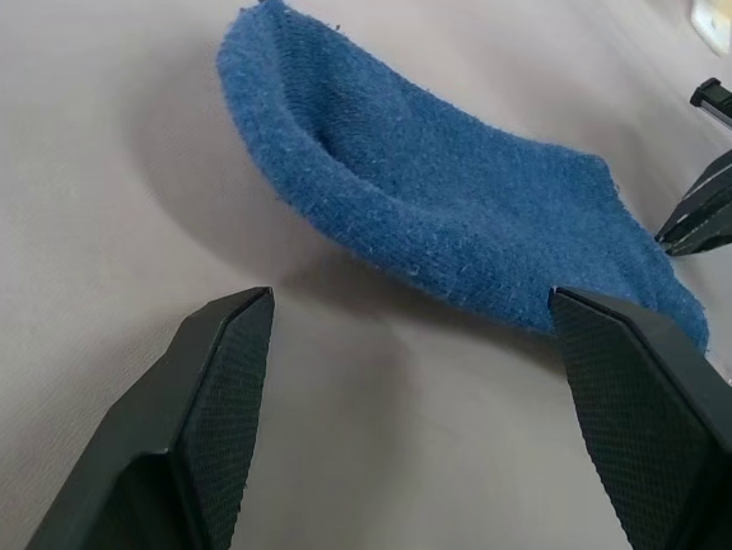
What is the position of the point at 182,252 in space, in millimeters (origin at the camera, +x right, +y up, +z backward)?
(-37, 5, -100)

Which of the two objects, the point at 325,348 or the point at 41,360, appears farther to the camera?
the point at 325,348

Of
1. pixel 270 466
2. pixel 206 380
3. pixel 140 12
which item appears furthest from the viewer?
pixel 140 12

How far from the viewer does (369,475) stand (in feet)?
0.326

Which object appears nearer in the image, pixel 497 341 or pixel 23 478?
pixel 23 478

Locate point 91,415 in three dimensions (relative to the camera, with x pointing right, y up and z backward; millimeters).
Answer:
(-44, -23, -80)

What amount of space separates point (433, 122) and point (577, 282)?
65mm

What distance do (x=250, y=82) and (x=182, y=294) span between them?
45mm

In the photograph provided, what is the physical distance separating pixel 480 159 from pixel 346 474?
10.4cm

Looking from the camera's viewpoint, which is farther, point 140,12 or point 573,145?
point 573,145

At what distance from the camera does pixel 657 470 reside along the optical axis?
65 mm

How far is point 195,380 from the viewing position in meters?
0.067

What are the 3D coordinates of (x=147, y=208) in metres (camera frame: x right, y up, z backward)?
(-0.044, 0.014, -0.100)

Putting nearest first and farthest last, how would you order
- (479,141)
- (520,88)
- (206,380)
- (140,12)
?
1. (206,380)
2. (140,12)
3. (479,141)
4. (520,88)

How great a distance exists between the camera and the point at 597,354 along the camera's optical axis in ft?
0.269

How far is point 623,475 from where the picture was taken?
73mm

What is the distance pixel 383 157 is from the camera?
0.418 feet

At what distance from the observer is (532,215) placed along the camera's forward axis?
0.160 meters

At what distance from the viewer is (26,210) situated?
0.291ft

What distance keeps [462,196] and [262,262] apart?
0.212ft

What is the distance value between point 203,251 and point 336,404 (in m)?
0.042

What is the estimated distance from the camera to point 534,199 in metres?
0.165

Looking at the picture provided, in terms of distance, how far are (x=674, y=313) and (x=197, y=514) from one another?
0.542 ft
